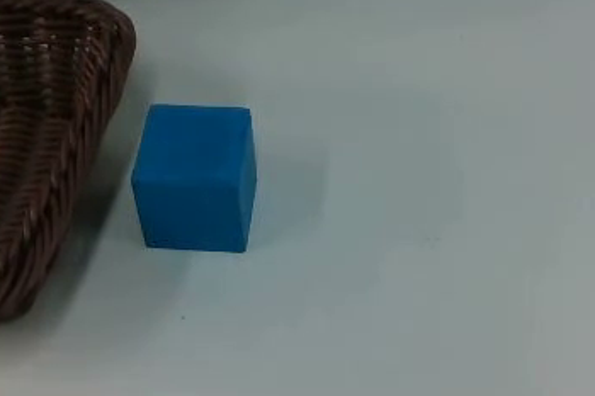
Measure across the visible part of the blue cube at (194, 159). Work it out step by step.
Physical span ~ 6.8 cm
Endpoints: (191, 249), (196, 106)
Span in the image = sqrt((196 - 191)**2 + (249 - 106)**2) = 143 px
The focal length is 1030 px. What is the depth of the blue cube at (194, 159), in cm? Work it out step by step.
Depth = focal length * physical span / span in the image = 1030 * 6.8 / 143 = 49.0 cm
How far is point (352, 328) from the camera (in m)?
0.464
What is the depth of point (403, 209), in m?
0.507
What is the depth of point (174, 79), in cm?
57.5
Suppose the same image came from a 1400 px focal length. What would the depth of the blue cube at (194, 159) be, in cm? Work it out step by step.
Depth = focal length * physical span / span in the image = 1400 * 6.8 / 143 = 66.6 cm
